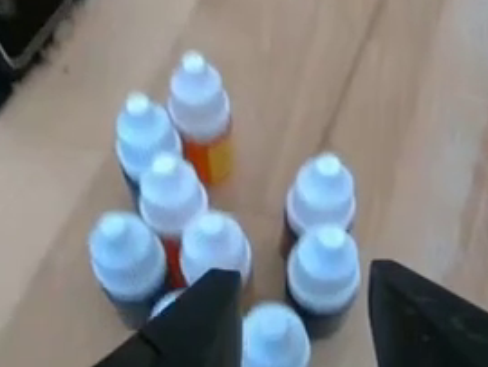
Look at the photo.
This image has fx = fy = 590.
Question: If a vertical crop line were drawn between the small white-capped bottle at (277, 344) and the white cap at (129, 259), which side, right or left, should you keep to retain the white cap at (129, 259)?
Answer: left

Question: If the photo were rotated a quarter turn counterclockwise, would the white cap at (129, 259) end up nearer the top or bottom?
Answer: bottom

